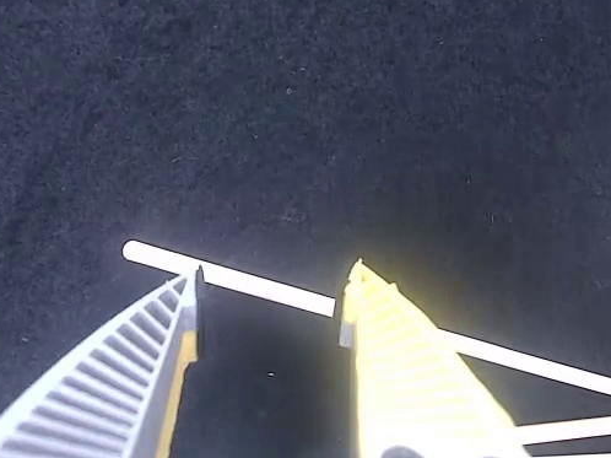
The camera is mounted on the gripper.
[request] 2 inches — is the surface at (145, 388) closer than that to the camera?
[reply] no
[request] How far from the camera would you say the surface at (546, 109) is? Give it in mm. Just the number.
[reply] 205
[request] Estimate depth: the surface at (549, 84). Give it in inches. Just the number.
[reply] 8.1
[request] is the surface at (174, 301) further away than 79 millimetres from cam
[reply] yes
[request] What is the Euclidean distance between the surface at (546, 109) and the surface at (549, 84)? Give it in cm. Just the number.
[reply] 1.0
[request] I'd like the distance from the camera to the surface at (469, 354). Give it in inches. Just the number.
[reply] 7.4
